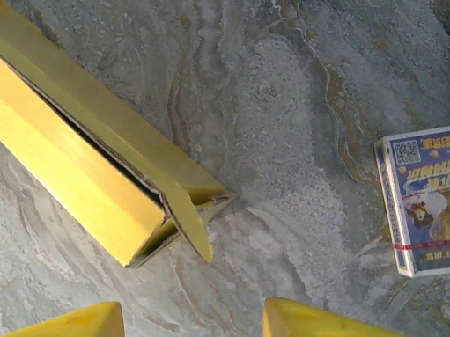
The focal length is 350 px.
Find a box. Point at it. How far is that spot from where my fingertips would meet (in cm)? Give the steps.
Where the fingertips would meet: pixel (193, 316), depth ≈ 9.3 cm
Box: pixel (424, 165), depth ≈ 21.0 cm
Ahead = object depth - fingertip depth = 21.0 - 9.3 = 11.7 cm
Right of the fingertips ≈ 14.4 cm
Down from the fingertips ≈ -4.8 cm
Straight-line distance = √(ahead² + right² + down²) = √(11.7² + 14.4² + (-4.8)²) = 19.2 cm
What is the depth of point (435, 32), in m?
0.233
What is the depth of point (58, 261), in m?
0.265
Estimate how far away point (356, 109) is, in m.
0.237
